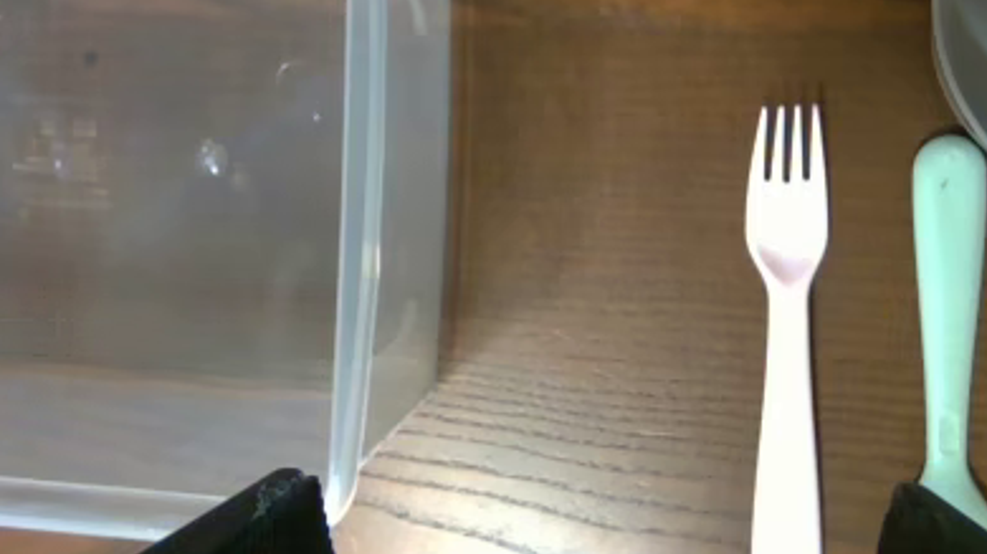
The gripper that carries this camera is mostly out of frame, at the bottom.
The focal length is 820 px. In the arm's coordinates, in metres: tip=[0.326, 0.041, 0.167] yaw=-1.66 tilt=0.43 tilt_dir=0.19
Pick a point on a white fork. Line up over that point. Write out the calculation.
White fork: at (788, 201)
Where the gripper would land: (662, 340)
Offset right in the picture: about 0.040 m
Offset up in the picture: about 0.046 m
Picture right, in the arm's axes = (cos(yaw), sin(yaw)) = (cos(-1.66), sin(-1.66)) = (-0.089, -0.996)
Picture up, in the arm's axes = (-sin(yaw), cos(yaw)) = (0.996, -0.089)
Move = offset right * picture right + offset up * picture up = 0.040 * (-0.089, -0.996) + 0.046 * (0.996, -0.089) = (0.042, -0.044) m
Target = tip + move = (0.326, 0.041) + (0.042, -0.044) = (0.368, -0.003) m
Distance to move = sqrt(0.042^2 + (-0.044)^2) = 0.061 m
Lined up before moving (within 0.02 m)? 0.061 >= 0.02, so no
